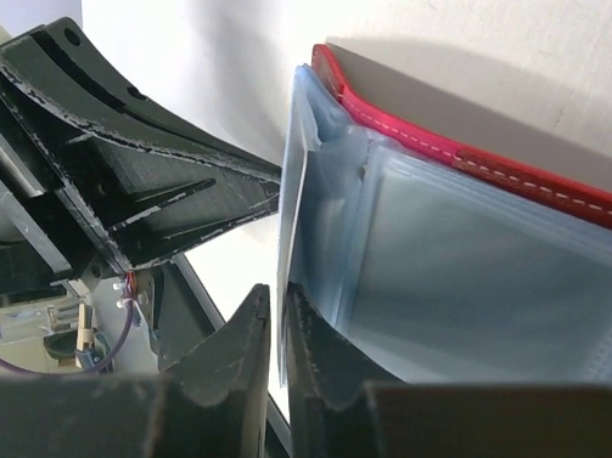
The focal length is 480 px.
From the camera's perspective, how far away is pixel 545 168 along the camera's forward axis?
120 millimetres

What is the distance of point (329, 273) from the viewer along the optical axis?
156mm

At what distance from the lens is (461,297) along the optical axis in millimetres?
133

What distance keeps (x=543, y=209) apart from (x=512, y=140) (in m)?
0.02

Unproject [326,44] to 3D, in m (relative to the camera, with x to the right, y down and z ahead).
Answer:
(0.008, -0.071, 0.184)

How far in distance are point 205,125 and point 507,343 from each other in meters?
0.22

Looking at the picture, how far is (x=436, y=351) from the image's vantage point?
14.3 centimetres

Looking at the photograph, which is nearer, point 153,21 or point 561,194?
point 561,194

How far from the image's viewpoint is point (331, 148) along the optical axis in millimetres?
141

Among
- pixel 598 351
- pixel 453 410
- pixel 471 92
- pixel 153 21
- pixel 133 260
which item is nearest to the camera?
pixel 453 410

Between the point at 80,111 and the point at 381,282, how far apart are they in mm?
124

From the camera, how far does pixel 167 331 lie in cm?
41.4

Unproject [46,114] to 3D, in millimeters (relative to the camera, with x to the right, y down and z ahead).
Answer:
(-96, -42, 171)

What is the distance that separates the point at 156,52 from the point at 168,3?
44mm

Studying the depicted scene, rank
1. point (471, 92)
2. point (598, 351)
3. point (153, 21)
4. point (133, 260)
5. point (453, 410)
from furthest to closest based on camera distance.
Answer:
point (153, 21) > point (133, 260) > point (471, 92) > point (598, 351) > point (453, 410)

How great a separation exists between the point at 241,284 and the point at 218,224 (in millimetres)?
81

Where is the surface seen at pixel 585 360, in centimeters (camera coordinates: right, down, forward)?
(6.5, 3.0, 11.2)

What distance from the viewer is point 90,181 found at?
18.6 centimetres

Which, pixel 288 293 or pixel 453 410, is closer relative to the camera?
pixel 453 410

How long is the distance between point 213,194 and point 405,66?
0.09 m

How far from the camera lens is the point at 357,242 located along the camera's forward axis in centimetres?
15.3

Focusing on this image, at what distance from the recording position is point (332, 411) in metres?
0.04

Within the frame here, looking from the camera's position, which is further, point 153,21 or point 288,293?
point 153,21
